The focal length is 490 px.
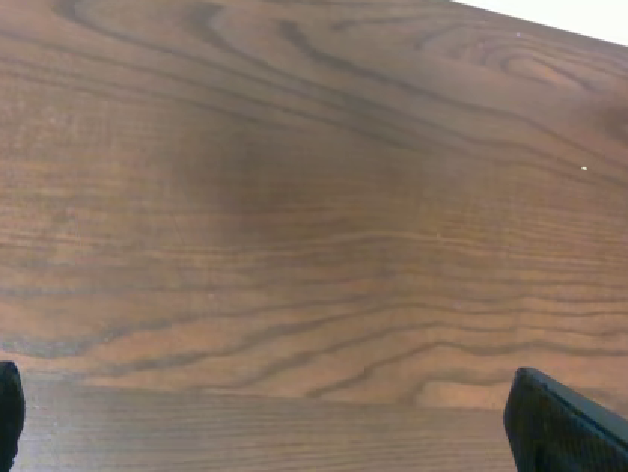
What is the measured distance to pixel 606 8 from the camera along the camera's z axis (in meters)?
0.477

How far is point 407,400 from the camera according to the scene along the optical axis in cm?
34.9

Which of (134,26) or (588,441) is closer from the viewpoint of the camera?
(588,441)

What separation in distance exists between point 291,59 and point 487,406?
0.300 m

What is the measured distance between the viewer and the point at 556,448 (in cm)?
8.5

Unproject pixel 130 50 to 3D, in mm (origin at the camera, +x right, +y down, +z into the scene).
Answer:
(-134, -135, 341)

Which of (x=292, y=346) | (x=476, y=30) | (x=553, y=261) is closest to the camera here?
(x=292, y=346)

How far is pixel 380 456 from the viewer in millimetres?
333

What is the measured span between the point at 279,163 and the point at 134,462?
0.218 m

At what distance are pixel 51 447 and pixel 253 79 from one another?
28.2 cm

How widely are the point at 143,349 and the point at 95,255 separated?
0.067 meters

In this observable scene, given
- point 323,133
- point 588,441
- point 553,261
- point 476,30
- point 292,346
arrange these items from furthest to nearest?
point 476,30 > point 553,261 > point 323,133 > point 292,346 > point 588,441

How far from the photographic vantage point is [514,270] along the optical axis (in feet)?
1.339

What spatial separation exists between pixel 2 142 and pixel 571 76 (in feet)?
1.618

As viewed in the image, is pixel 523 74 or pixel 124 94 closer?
pixel 124 94

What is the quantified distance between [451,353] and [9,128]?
0.344 metres

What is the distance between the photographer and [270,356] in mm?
323

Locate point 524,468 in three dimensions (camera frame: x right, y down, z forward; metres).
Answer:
(0.039, 0.043, 0.095)

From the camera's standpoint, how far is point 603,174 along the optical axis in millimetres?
468

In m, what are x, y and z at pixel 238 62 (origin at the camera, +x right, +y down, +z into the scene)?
(-0.058, -0.133, 0.368)

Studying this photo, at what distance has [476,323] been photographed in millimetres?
383

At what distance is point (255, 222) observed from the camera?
342 millimetres

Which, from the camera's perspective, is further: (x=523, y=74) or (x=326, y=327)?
(x=523, y=74)
